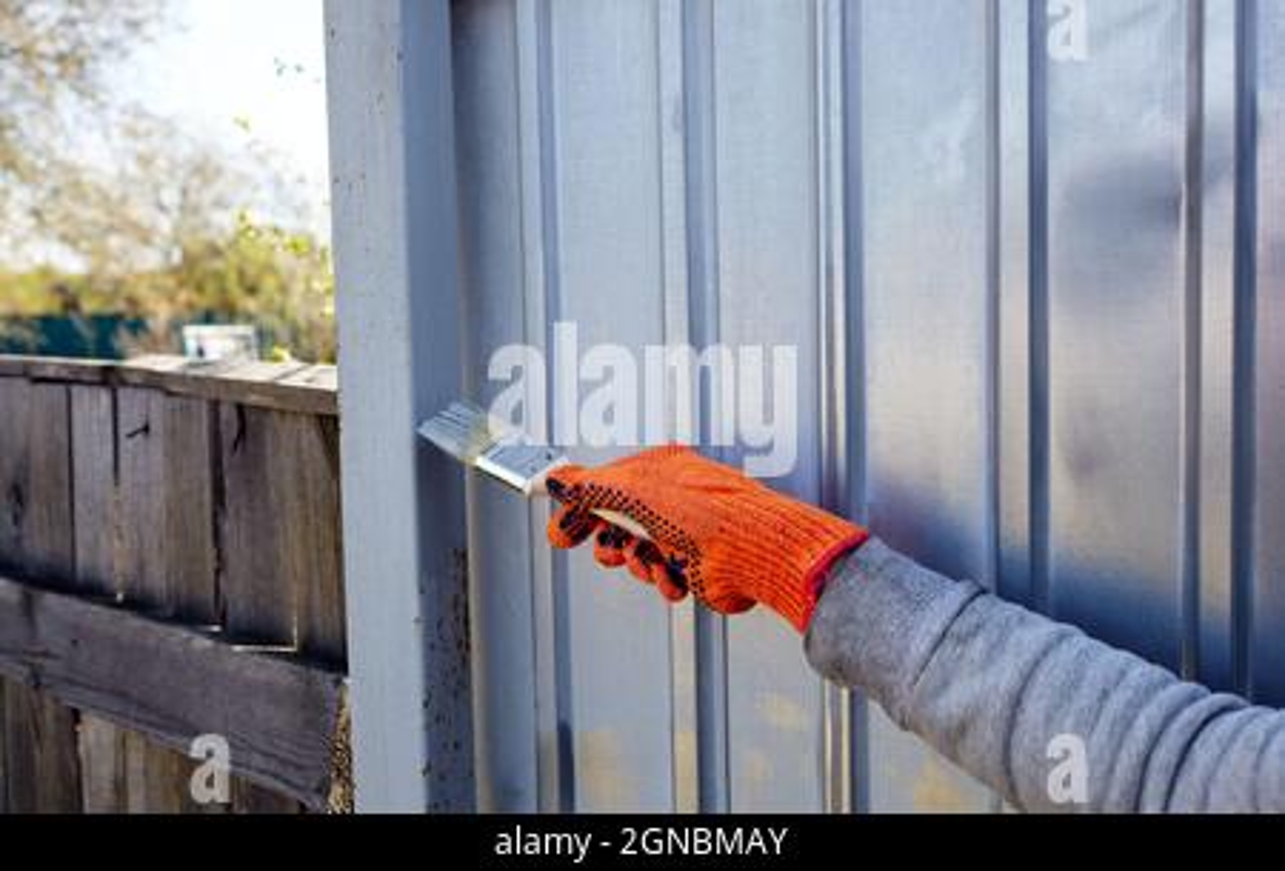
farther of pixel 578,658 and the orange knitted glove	pixel 578,658
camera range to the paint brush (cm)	122.1
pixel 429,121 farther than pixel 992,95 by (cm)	18.7
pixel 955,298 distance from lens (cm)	113.3
